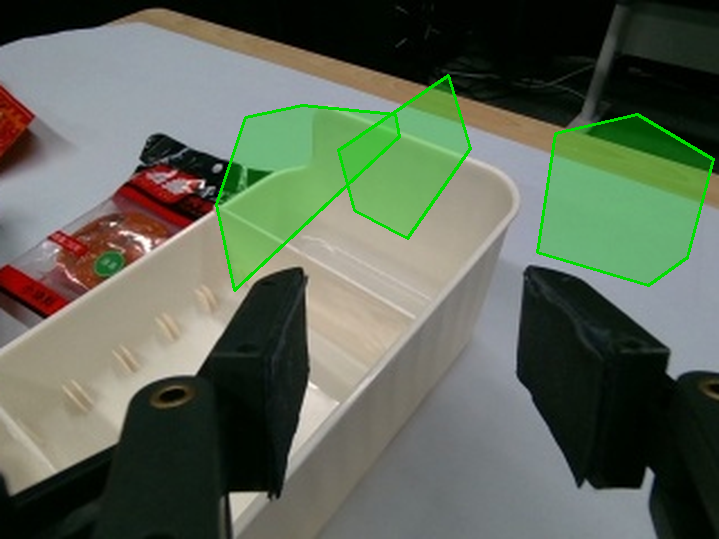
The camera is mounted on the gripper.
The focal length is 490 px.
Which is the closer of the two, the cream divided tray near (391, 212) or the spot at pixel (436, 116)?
the cream divided tray near (391, 212)
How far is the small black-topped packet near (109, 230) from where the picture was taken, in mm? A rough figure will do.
roughly 296 mm
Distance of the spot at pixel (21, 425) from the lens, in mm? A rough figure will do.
roughly 212 mm
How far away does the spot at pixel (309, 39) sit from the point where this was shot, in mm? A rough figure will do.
roughly 1608 mm
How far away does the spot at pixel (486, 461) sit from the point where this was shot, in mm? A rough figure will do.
roughly 213 mm
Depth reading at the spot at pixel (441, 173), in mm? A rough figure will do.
roughly 228 mm
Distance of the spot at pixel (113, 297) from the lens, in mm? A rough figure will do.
roughly 227 mm
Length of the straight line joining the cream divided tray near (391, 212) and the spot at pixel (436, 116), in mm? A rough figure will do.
roughly 217 mm
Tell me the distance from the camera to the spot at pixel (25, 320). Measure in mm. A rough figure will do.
roughly 274 mm
